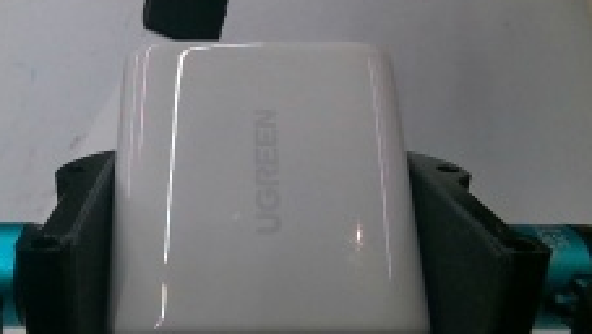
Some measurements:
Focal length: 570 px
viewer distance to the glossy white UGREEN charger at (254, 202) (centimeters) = 8.8
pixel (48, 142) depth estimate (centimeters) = 30.7
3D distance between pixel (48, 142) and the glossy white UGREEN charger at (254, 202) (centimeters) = 25.8
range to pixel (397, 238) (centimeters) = 8.7
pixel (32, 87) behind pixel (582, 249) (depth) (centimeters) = 26.2
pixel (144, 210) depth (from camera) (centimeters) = 8.6
